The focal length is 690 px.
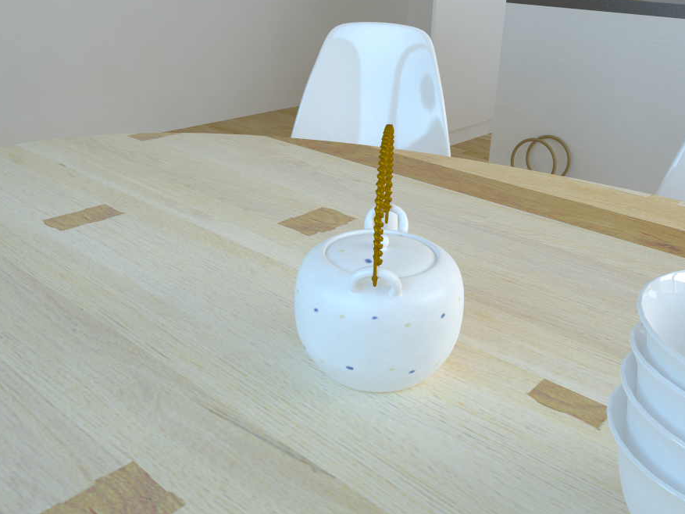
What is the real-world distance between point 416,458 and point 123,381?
0.84 feet

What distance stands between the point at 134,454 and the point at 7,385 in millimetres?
150

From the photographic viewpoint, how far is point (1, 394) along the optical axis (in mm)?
574

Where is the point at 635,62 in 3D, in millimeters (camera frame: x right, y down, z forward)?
(917, -607, 2108)

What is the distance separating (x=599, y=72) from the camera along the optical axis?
2193 millimetres

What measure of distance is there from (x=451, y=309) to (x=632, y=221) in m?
0.53

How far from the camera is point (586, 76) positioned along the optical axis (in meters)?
2.22

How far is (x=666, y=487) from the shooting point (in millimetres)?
377

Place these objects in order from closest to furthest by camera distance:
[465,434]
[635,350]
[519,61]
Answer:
1. [635,350]
2. [465,434]
3. [519,61]

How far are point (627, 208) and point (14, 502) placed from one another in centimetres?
87

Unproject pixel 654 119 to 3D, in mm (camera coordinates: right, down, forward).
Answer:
(980, -429, 2120)

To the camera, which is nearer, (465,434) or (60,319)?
(465,434)

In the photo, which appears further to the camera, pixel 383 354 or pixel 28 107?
pixel 28 107

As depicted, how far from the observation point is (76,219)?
3.01 ft

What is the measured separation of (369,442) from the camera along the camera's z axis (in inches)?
20.8

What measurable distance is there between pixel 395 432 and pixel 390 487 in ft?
0.19

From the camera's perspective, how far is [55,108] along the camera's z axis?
358 cm

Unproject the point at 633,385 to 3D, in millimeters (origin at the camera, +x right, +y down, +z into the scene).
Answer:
(184, 81, 437)

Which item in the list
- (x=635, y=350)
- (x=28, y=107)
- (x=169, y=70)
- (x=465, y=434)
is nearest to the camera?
(x=635, y=350)

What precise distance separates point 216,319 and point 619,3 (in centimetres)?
191

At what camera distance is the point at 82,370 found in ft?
1.99

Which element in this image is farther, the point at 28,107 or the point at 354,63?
the point at 28,107

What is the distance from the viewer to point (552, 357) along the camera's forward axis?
642mm
